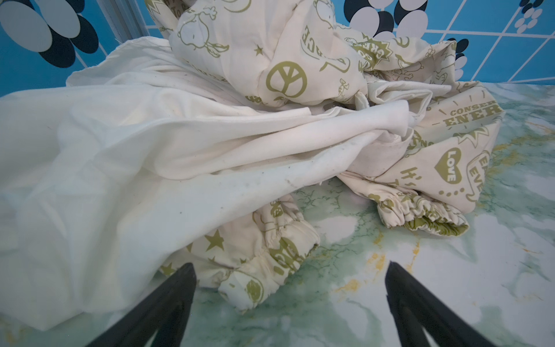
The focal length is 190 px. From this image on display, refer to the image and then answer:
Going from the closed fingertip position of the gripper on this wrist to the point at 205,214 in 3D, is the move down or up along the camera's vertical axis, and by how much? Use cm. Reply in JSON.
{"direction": "up", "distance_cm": 2.5}

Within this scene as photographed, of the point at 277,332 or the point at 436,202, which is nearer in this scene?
the point at 277,332

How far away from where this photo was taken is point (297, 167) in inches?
4.56

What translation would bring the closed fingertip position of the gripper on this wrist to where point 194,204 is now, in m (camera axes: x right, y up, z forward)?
(-0.052, 0.029, 0.013)

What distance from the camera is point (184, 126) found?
0.370ft

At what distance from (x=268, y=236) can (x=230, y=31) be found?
14.3 cm

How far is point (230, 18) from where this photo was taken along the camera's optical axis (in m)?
0.138

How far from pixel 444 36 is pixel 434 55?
0.198 m

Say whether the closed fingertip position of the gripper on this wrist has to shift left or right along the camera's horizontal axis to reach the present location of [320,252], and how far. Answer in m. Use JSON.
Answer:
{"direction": "right", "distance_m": 0.029}

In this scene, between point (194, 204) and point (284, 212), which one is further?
point (284, 212)

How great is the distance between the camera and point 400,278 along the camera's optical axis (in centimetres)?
8.3

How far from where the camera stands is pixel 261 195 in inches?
4.28

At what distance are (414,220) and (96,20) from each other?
50.6 cm

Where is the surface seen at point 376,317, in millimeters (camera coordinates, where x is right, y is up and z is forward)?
(65, -109, 145)

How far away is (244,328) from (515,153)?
0.381 metres

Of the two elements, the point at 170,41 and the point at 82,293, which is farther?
the point at 170,41

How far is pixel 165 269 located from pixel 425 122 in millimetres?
295

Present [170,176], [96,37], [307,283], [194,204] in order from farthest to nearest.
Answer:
1. [96,37]
2. [307,283]
3. [170,176]
4. [194,204]

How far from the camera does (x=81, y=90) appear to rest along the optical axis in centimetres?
13.8

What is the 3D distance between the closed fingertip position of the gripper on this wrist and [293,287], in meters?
0.076

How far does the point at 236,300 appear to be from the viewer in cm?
11.0

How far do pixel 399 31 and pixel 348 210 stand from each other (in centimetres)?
36.3

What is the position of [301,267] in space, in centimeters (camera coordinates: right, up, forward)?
(1.0, -8.5, 16.5)

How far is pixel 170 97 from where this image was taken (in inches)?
5.38

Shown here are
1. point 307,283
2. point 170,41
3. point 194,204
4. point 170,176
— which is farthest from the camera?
point 170,41

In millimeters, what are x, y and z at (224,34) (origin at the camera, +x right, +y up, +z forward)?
(-48, 87, 142)

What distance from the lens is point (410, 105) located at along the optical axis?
0.182m
